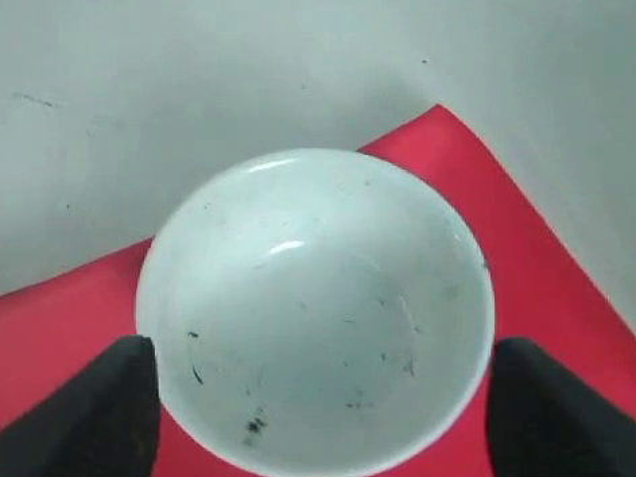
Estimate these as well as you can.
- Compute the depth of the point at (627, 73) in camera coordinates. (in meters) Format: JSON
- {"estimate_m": 0.374}
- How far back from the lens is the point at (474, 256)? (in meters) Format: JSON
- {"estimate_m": 0.249}
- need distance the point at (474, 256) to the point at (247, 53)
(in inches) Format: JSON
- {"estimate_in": 8.1}
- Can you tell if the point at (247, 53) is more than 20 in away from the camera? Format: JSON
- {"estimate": false}
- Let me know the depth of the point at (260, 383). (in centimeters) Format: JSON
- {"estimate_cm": 27.0}
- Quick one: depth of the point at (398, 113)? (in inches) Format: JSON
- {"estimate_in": 14.2}
